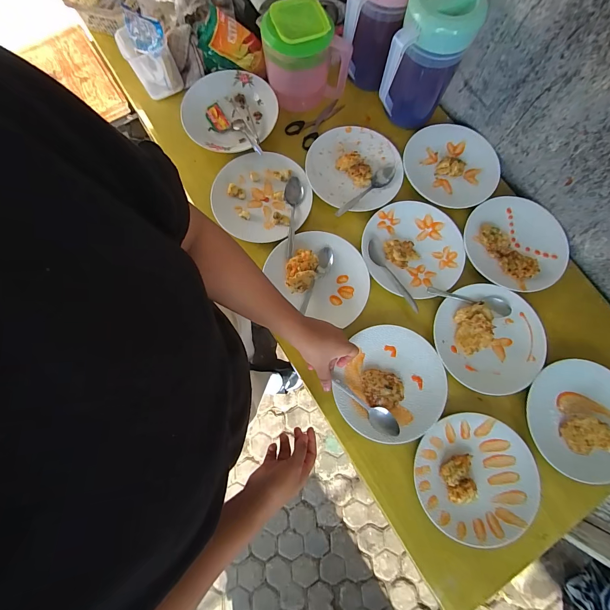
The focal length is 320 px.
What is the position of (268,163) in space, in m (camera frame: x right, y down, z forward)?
(-0.077, -0.295, 0.664)

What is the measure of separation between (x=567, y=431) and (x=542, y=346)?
15.5 centimetres

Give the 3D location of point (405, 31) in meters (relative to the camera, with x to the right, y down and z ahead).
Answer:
(0.164, -0.448, 0.524)

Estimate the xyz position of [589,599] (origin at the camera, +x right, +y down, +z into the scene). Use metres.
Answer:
(1.084, 1.123, 1.218)

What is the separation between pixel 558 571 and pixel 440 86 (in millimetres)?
1757

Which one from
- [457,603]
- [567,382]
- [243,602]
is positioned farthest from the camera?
[243,602]

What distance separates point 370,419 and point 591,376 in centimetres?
42.2

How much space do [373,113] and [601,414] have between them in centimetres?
76.1

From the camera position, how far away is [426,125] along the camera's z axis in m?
0.713

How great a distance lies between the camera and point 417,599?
4.188 ft

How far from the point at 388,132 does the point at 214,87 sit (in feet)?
1.314

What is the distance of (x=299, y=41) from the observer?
0.580 metres

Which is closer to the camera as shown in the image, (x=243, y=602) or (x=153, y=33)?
(x=153, y=33)

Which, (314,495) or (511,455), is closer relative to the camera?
(511,455)

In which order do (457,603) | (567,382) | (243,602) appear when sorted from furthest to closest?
(243,602) > (567,382) > (457,603)

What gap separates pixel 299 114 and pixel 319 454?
1.228 metres

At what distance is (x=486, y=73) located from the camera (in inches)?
24.52

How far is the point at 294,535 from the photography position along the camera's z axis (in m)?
1.286

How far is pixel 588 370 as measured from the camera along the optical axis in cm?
59.5

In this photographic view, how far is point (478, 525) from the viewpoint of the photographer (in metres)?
0.544

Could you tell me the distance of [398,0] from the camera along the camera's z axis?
1.810 ft

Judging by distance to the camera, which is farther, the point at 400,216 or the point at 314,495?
the point at 314,495

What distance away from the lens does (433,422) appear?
57.4 cm
